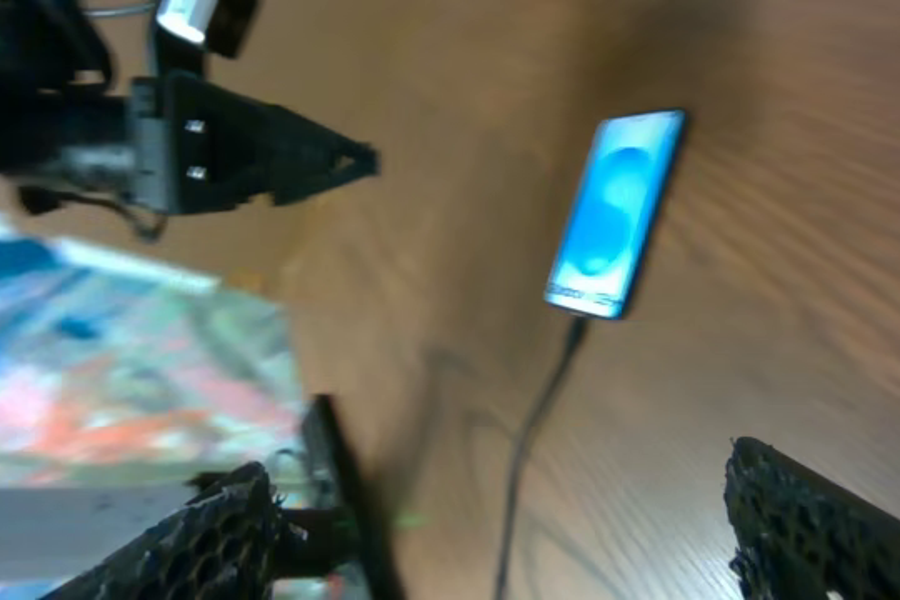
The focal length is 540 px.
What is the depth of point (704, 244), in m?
0.343
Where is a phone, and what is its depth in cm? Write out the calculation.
Location: (639, 139)
Endpoints: (581, 311), (645, 113)
Apparent size = √((645 - 581)² + (311 - 113)²) = 208 px
Actual size ≈ 15.3 cm
Depth = focal length · actual size / apparent size = 540 · 15.3 / 208 = 39.7 cm
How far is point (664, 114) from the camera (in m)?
0.384
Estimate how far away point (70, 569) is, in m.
0.373
